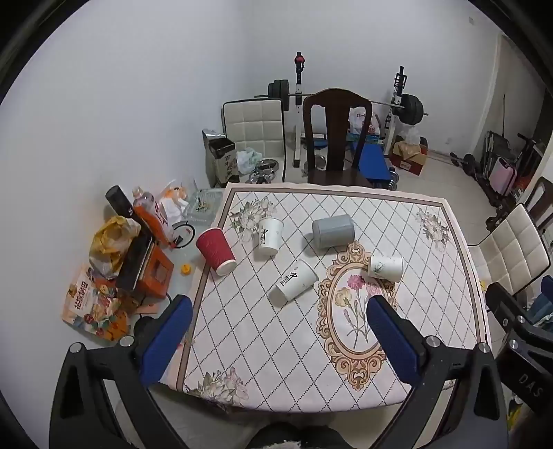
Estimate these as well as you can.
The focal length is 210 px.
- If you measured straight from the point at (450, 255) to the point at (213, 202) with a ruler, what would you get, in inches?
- The estimated distance from the point at (213, 202) to the point at (450, 255) is 32.7 in.
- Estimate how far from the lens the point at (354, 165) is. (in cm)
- From the viewpoint of this photo, the point at (354, 165) is 129.0 cm away.
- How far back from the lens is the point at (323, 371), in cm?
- Measured from the camera, the point at (323, 371) is 38.8 cm away.
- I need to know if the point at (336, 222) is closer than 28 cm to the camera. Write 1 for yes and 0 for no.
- 0
